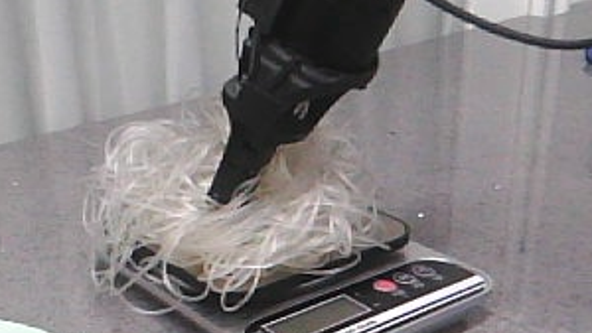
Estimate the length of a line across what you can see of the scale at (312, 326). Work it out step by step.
Actual size ~ 15.4 cm
Edges: (206, 332), (482, 273)
Size in pixels = sqrt((482 - 206)**2 + (332 - 273)**2) = 282 px
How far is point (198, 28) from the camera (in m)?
0.920
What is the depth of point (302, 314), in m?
0.484
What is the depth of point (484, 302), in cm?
53.9
